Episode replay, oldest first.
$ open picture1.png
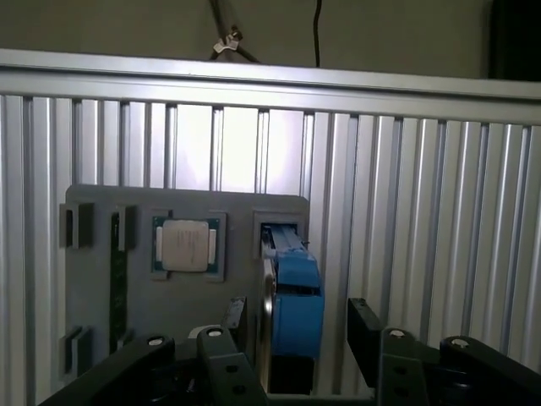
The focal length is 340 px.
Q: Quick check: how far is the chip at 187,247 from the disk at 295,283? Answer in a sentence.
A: Measured point to point, the chip at 187,247 and the disk at 295,283 are 151 millimeters apart.
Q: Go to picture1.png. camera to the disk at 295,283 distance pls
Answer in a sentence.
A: From the look of it, the disk at 295,283 is 137 millimeters from the camera.
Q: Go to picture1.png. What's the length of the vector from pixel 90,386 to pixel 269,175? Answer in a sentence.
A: Pixel 90,386 and pixel 269,175 sit about 224 millimeters from each other.
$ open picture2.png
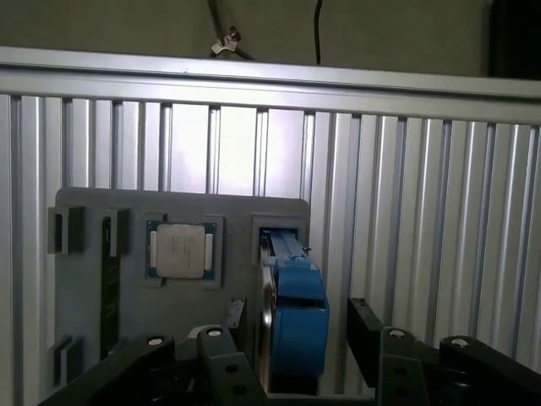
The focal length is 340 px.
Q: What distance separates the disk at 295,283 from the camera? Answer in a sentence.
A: The disk at 295,283 appears at a camera distance of 128 millimeters.
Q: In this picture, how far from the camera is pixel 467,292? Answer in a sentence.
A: The camera sees pixel 467,292 at a depth of 294 millimeters.
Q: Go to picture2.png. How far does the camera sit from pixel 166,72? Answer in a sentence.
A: The camera is separated from pixel 166,72 by 263 millimeters.
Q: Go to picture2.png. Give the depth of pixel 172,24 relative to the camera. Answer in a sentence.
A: In camera coordinates, pixel 172,24 has a depth of 968 millimeters.
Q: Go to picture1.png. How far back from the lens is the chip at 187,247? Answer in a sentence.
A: The distance between the camera and the chip at 187,247 comes out to 267 millimeters.
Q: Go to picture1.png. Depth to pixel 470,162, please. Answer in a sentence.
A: In camera coordinates, pixel 470,162 has a depth of 296 millimeters.
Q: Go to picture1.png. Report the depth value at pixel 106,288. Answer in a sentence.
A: The depth of pixel 106,288 is 281 millimeters.
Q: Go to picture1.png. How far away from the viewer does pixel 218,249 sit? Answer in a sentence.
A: The range from the camera to pixel 218,249 is 272 millimeters.
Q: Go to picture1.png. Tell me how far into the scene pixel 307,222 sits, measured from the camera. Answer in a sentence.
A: Relative to the camera, pixel 307,222 sits at a depth of 286 millimeters.
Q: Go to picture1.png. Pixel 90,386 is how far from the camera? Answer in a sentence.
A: From the look of it, pixel 90,386 is 79 millimeters from the camera.
